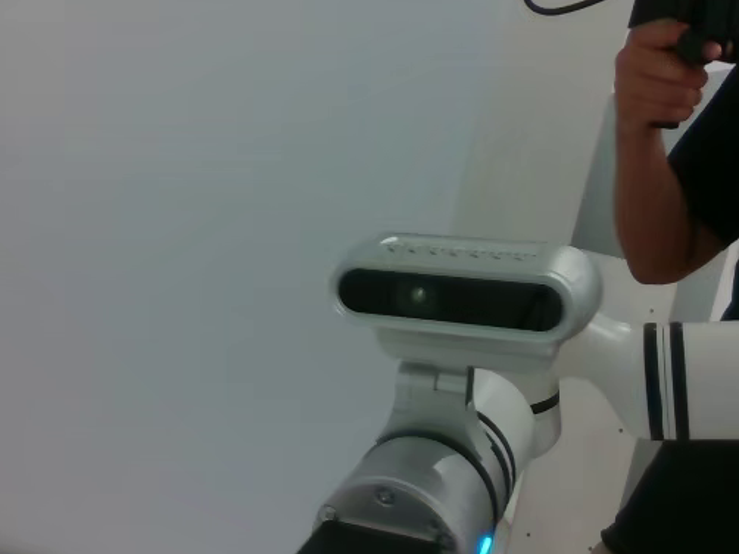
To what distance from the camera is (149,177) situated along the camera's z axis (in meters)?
0.668

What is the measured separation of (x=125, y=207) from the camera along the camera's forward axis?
2.196ft

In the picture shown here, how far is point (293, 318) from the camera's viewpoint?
2.201 ft

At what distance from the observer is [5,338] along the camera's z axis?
677 millimetres

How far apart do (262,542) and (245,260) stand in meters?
0.215

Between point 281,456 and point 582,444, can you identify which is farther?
point 582,444

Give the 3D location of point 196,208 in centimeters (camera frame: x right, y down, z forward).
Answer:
(-13.0, -5.1, 66.8)

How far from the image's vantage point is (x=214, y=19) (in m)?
0.659

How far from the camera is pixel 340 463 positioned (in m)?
0.674

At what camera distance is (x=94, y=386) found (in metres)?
0.678

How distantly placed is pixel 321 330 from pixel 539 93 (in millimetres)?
987

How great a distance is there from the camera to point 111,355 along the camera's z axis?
2.218 feet

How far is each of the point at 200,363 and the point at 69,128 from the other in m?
0.201

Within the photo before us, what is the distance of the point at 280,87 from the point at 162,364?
0.742 ft

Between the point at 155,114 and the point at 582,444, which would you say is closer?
the point at 155,114

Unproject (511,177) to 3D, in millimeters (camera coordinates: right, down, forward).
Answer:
(242, -170, 1542)

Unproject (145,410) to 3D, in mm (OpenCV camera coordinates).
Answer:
(-171, 102, 677)

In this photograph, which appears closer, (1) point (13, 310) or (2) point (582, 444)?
(1) point (13, 310)

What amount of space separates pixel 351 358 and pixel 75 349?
0.688 ft

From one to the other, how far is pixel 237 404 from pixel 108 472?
113 millimetres

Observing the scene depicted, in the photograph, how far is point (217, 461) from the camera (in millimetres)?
677
